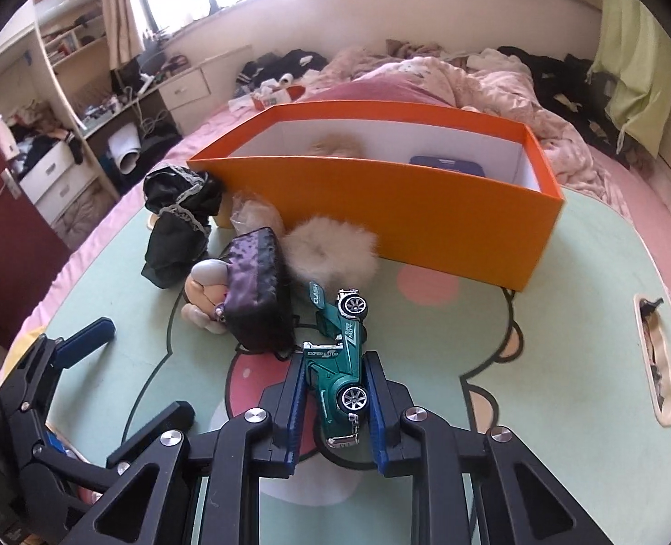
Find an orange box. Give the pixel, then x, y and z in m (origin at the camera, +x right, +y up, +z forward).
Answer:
[402, 217], at (0.035, 0.029, 0.142)

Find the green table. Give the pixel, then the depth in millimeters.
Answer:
(562,390), 98 millimeters

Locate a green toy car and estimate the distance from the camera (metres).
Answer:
[341,367], 0.103 metres

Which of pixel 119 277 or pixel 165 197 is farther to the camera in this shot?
pixel 119 277

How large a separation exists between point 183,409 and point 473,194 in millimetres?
170

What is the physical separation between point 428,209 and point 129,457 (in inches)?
7.17

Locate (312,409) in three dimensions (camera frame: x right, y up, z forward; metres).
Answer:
(-0.011, -0.062, 0.116)

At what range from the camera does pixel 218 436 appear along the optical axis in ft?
0.21

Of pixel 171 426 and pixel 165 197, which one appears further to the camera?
pixel 165 197

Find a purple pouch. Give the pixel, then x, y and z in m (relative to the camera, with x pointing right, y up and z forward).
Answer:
(259, 290), at (-0.033, -0.007, 0.118)

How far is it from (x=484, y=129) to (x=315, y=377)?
224 mm

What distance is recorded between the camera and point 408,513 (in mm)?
78

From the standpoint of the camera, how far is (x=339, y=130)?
244 millimetres

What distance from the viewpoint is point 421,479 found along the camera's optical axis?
0.05m

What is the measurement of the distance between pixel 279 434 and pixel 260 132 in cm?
25.8

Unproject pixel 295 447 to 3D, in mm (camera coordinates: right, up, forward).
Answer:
(-11, -50, 68)

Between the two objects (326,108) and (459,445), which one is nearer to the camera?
(459,445)

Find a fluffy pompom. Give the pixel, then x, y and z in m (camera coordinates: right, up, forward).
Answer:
[329,249], at (-0.003, 0.012, 0.148)

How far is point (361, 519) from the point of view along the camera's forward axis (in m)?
0.08

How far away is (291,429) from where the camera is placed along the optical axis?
71mm

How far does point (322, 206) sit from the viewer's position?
15.7cm

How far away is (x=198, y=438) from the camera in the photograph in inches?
2.54
